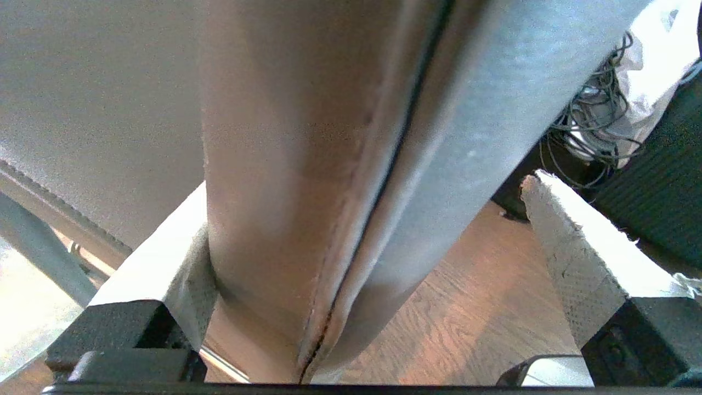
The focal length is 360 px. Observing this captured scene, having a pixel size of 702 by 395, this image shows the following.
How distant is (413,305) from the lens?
31.03 inches

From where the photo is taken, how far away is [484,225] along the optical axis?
961mm
